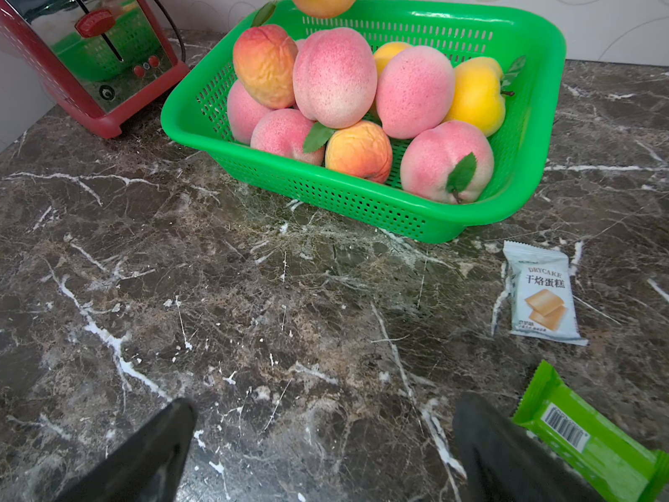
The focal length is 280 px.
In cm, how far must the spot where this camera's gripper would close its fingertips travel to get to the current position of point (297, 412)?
16.9

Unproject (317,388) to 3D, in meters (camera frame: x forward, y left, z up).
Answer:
(0.249, 0.015, -0.113)

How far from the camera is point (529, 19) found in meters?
0.287

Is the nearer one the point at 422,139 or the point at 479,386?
the point at 479,386

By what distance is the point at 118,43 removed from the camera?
39.1 cm

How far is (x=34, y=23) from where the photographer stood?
1.072 ft

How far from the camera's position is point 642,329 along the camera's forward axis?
0.238 meters

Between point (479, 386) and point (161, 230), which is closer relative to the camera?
point (479, 386)

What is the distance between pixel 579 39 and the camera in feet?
1.343

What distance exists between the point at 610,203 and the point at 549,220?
6.3cm

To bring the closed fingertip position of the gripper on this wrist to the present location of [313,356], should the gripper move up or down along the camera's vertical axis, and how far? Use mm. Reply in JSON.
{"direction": "down", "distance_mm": 41}

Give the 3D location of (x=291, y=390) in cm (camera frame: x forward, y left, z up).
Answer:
(25.0, 3.9, -11.6)

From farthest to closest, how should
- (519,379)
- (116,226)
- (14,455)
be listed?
(116,226) → (14,455) → (519,379)

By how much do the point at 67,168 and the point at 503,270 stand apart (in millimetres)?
631

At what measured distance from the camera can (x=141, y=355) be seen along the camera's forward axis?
282 mm

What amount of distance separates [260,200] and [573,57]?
500 mm

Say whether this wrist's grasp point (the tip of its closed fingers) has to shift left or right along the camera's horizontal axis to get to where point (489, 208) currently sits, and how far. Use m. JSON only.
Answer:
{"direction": "right", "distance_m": 0.109}

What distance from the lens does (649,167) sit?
0.306m

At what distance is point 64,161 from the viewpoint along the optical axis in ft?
1.473

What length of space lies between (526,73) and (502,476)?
1.111 ft

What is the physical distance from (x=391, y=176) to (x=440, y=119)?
3.16 inches

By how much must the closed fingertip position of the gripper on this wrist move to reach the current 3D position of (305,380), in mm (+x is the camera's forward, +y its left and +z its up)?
(157, 24, -59)

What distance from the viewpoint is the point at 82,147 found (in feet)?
1.504

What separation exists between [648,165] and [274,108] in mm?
409

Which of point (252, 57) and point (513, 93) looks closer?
point (252, 57)

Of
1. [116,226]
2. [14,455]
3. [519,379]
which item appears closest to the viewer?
[519,379]

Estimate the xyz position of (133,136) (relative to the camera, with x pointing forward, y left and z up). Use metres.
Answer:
(0.454, 0.333, 0.176)
